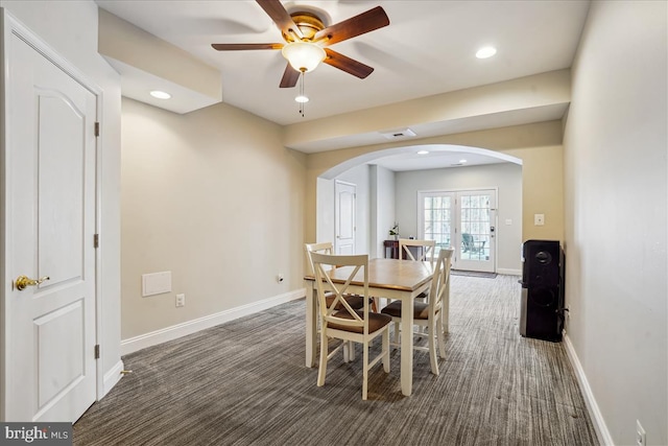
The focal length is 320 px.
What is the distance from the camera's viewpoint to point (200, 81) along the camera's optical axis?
293cm

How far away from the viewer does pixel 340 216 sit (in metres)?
6.27

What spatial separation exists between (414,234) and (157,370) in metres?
6.99

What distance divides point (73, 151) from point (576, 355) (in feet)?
12.6

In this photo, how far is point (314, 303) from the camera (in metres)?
2.68

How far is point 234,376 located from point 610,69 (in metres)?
3.13

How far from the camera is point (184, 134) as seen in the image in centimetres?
344

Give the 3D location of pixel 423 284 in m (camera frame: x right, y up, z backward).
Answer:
(0.69, -0.48, -2.50)

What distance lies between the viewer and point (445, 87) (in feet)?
11.3

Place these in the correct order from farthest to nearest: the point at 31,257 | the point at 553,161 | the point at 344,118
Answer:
the point at 344,118 → the point at 553,161 → the point at 31,257

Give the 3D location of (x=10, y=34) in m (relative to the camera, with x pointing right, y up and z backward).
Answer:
(-1.47, 0.85, -1.46)

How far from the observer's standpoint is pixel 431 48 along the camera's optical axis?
2695 mm

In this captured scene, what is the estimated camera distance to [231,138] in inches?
157

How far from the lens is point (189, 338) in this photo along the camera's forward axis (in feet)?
11.0

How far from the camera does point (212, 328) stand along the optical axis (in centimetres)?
366

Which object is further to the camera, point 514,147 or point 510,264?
point 510,264

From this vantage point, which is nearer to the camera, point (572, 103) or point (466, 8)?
point (466, 8)

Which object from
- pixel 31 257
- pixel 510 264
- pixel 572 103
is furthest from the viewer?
pixel 510 264

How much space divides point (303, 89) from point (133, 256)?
94.8 inches

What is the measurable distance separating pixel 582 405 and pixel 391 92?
10.5ft

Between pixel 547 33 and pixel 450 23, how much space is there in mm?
802

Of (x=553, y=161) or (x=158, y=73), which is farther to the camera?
(x=553, y=161)

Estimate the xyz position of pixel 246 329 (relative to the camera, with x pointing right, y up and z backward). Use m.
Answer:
(-0.98, -1.20, -3.62)
